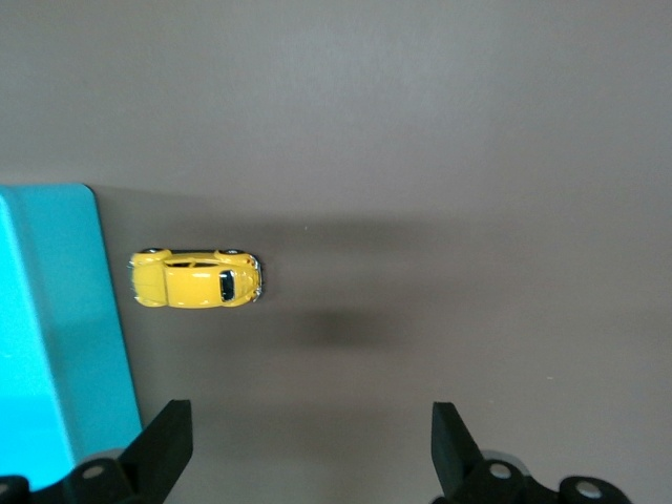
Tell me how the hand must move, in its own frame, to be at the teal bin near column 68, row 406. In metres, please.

Left 0.178 meters / down 0.053 meters / forward 0.112 meters.

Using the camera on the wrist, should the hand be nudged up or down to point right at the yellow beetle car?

Up.

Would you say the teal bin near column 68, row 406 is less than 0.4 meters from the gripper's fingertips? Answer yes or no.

Yes.

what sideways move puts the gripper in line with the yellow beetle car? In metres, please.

Left 0.116 meters.

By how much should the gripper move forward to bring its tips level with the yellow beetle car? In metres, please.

0.157 meters.

